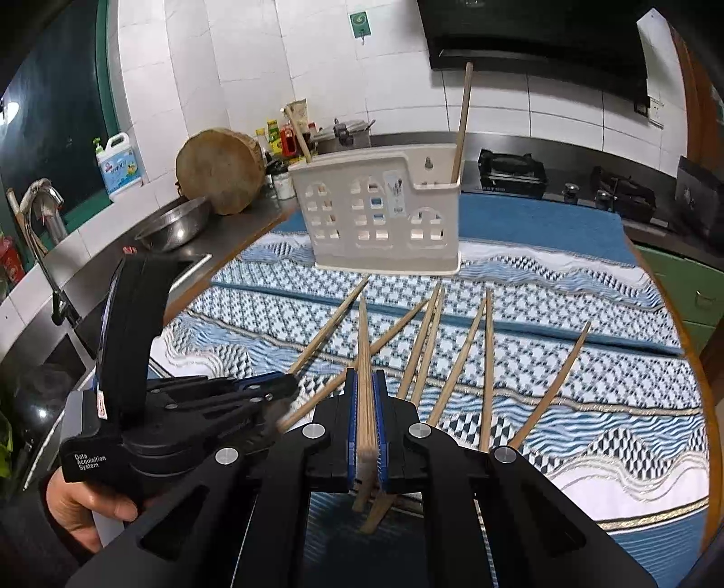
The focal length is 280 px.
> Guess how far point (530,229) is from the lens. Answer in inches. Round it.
~14in.
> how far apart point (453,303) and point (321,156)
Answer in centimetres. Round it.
~25cm.
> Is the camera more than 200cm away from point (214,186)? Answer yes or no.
No.
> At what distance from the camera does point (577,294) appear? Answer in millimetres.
~246mm.
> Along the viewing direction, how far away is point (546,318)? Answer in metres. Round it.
~0.23m.
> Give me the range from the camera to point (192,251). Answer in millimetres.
~625mm.
